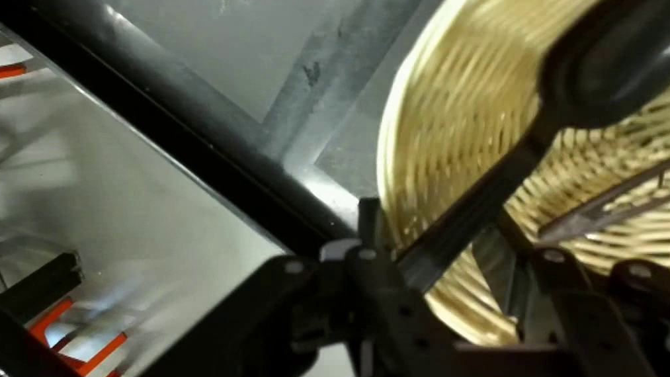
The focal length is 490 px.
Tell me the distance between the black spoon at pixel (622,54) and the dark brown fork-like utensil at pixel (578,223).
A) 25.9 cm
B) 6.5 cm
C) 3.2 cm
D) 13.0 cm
B

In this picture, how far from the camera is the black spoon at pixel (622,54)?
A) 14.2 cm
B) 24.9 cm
A

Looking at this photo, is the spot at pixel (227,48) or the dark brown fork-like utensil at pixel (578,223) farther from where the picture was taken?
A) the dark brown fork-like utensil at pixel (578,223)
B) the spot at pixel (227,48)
B

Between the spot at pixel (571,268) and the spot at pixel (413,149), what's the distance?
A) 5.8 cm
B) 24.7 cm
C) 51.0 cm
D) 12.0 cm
A

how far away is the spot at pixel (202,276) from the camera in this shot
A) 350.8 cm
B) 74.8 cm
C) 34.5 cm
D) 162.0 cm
D

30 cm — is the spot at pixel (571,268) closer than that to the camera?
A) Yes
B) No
A

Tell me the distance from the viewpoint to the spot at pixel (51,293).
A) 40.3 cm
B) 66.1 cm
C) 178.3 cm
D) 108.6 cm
C

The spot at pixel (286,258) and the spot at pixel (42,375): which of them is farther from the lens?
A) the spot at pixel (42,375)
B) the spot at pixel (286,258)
A

